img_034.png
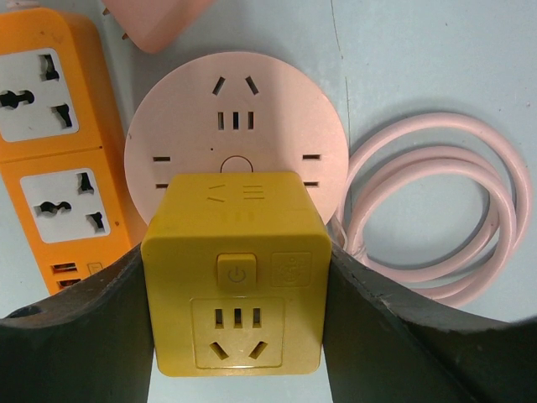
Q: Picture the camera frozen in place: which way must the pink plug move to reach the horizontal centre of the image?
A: Right
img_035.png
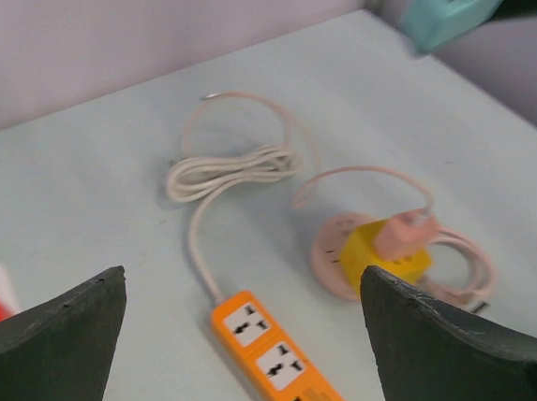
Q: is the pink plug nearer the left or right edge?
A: Right
